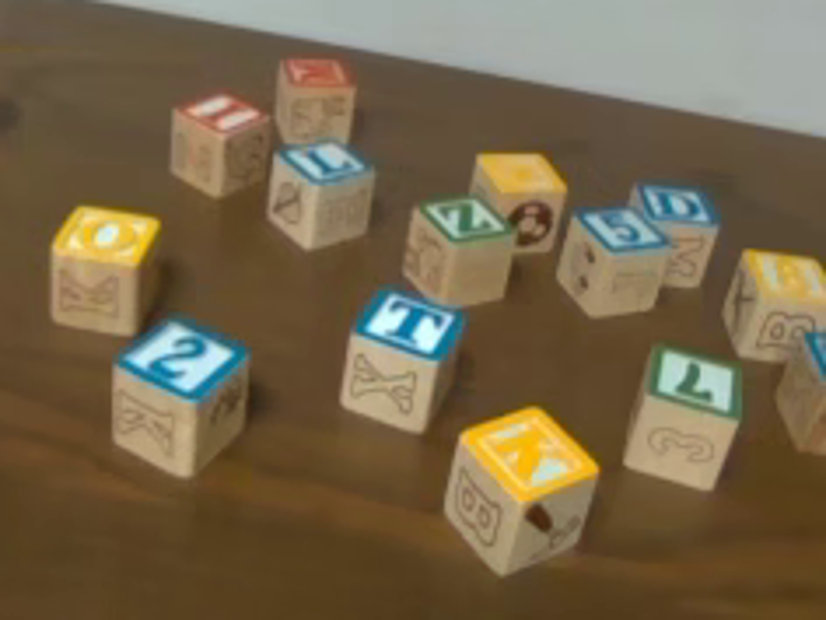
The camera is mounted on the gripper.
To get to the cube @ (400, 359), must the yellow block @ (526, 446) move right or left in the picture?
Left.
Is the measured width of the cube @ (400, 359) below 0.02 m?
No.
